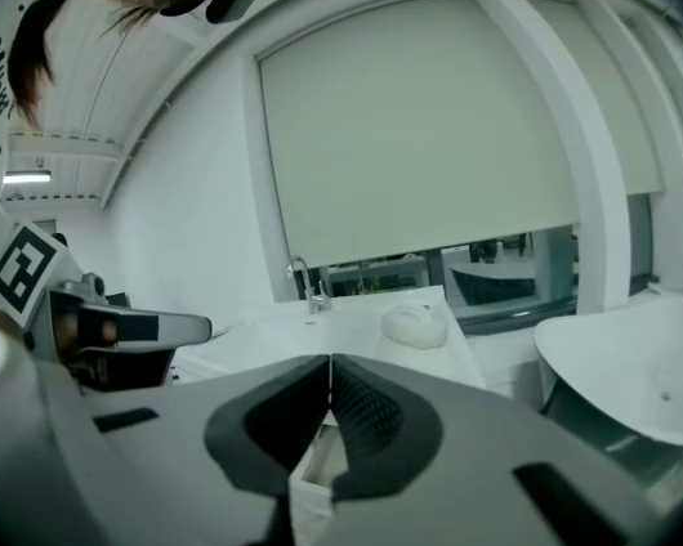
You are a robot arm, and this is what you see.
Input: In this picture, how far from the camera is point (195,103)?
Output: 89.5cm from the camera.
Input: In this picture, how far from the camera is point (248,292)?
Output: 100.3cm from the camera.
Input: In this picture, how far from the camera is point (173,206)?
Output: 112.6cm from the camera.
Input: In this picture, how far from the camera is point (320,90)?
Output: 80.4cm from the camera.
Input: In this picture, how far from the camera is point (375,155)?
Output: 81.6cm from the camera.
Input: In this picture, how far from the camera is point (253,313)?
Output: 96.4cm from the camera.
